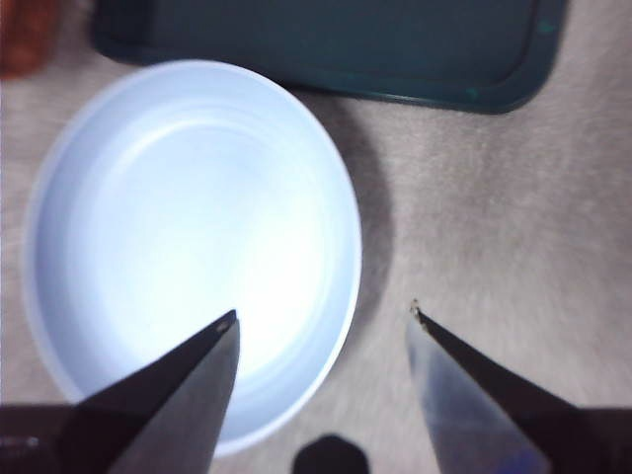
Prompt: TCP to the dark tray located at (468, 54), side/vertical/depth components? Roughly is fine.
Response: Go 7 cm right, 8 cm up and 12 cm forward.

